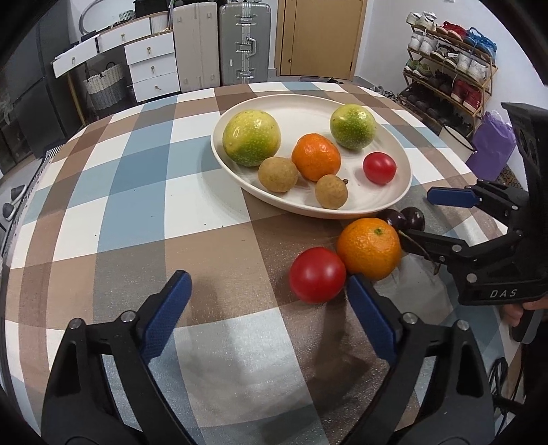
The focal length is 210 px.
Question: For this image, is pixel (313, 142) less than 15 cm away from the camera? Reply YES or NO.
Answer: NO

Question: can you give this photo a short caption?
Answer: robot gripper near a plate of fruit

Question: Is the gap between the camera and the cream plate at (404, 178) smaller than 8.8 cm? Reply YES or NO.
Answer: NO

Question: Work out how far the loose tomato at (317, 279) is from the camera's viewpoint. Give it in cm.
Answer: around 12.5 cm

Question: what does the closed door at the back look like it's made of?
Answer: wood

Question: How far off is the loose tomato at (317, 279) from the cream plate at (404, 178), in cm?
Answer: around 16.8 cm

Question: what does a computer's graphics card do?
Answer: it processes and renders the images shown on the screen.

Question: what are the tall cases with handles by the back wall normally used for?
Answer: carrying clothes and belongings when travelling

